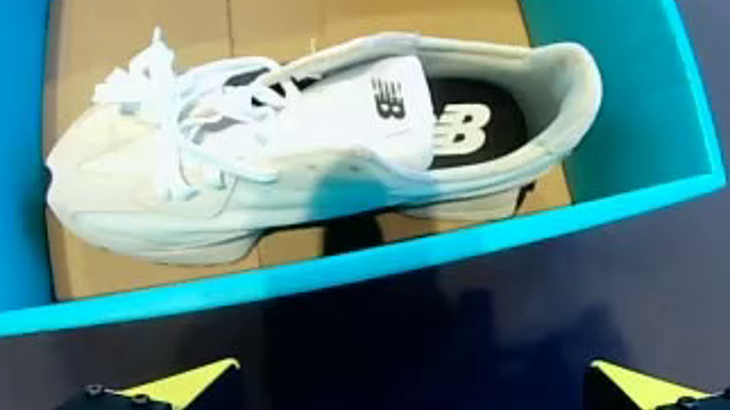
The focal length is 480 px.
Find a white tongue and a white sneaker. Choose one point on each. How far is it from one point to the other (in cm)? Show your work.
White tongue: pixel (372, 105), depth: about 19.4 cm
White sneaker: pixel (200, 159), depth: about 18.2 cm
Gap in the image plane: about 7.4 cm
Depth gap = 19.4 - 18.2 = 1.2 cm
Straight-line distance = sqrt(gap in the image plane^2 + depth gap^2) = sqrt(7.4^2 + 1.2^2) = 7.5 cm
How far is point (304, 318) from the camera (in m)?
0.277
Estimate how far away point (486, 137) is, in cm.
26.1
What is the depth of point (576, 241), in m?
0.323
